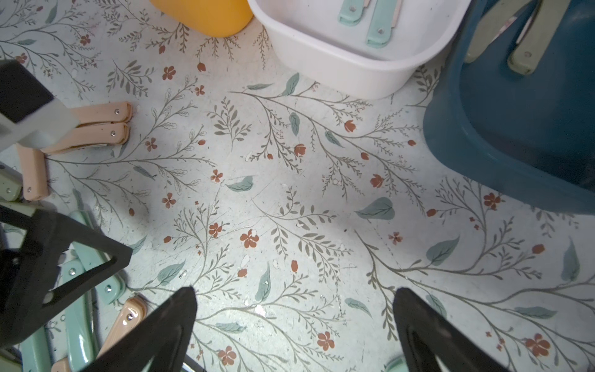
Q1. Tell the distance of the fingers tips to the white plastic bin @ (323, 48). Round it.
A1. 0.15 m

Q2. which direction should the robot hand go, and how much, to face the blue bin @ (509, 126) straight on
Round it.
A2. 0.19 m right / 0.05 m up

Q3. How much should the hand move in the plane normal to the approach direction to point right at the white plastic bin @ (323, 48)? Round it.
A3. 0.02 m right / 0.10 m up

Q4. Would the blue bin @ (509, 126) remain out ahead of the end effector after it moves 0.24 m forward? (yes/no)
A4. no

